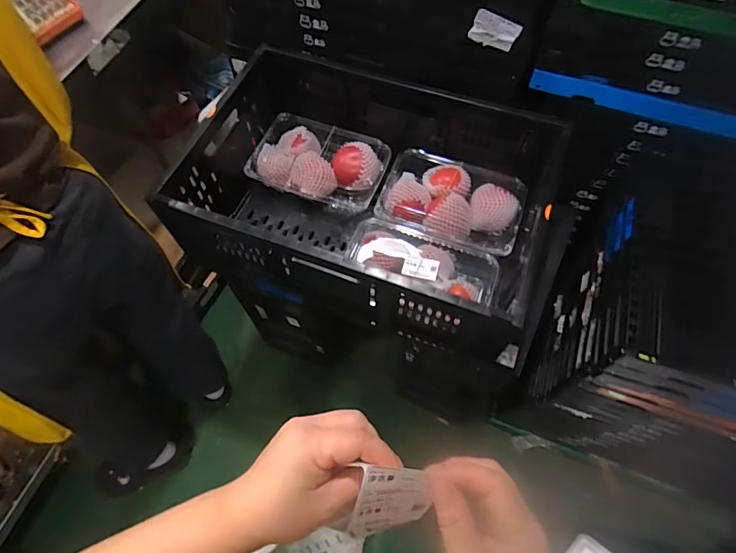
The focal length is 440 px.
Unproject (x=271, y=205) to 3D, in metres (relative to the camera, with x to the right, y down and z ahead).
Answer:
(-0.208, -0.153, 0.954)

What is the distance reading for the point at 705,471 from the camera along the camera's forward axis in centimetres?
112.8

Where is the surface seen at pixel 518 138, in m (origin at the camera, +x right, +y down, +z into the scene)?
(0.279, -0.256, 0.821)

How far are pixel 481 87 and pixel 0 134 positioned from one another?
0.74 m

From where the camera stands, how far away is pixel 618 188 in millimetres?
843

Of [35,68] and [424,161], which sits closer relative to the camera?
[35,68]

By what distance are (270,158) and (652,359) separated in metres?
0.76

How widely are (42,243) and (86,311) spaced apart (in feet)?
0.54

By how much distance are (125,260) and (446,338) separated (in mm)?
558

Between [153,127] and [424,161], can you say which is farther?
[153,127]

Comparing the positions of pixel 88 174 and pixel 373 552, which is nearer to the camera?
pixel 88 174

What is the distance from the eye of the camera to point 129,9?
902 mm

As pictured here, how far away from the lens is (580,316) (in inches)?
33.06

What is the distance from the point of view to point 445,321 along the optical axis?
68.7cm

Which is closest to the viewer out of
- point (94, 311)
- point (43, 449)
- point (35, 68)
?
point (35, 68)

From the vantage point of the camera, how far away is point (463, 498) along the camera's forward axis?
0.29 meters

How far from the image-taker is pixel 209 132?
30.63 inches

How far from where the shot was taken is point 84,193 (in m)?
0.65

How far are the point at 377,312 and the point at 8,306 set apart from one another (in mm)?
531

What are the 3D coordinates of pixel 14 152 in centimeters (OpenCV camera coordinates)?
(-45.0, -15.8, 56.2)

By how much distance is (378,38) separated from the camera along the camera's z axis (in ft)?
2.74

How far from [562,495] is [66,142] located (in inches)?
54.57

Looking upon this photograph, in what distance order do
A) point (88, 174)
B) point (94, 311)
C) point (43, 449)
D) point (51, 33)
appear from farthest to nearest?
point (43, 449), point (51, 33), point (94, 311), point (88, 174)
